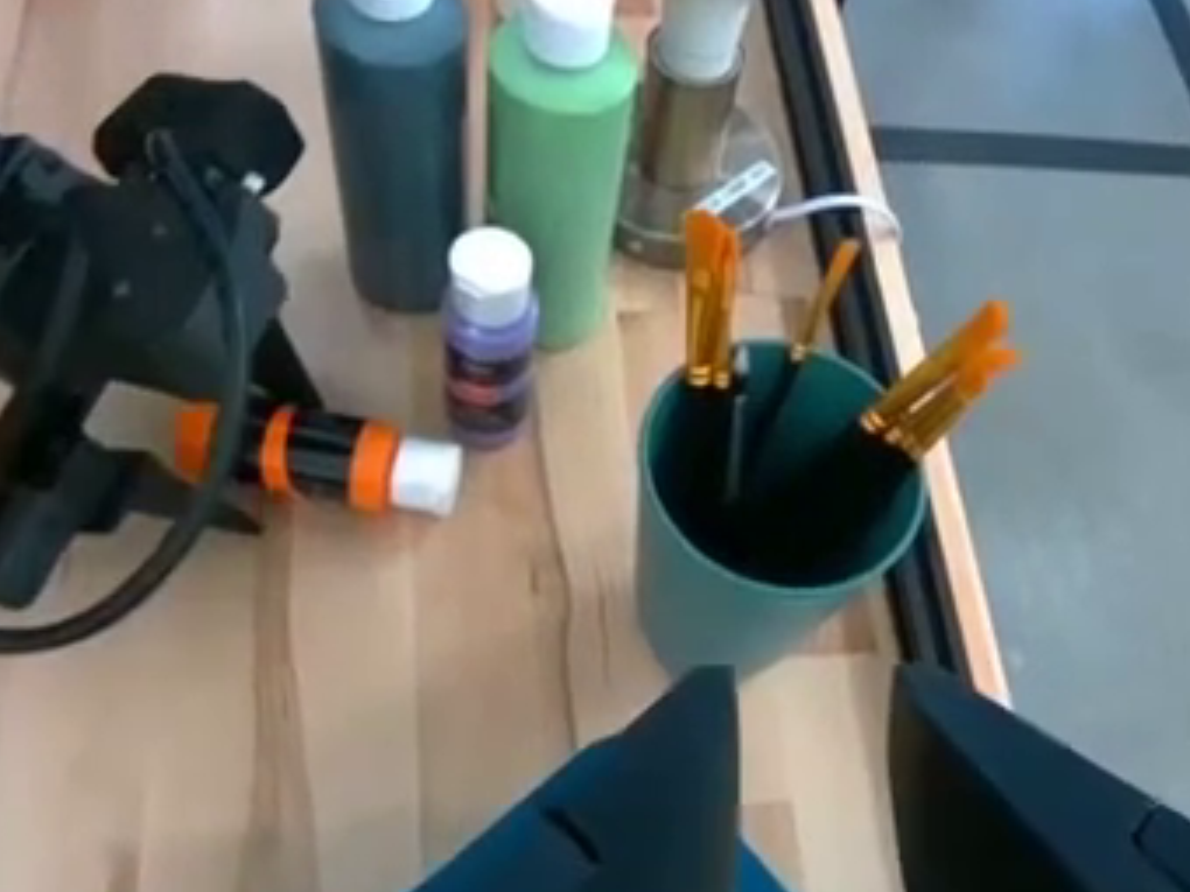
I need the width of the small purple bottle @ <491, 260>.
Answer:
3 cm.
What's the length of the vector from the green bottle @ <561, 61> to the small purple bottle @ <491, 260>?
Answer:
7 cm.
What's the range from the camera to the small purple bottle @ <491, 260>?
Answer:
37 cm.
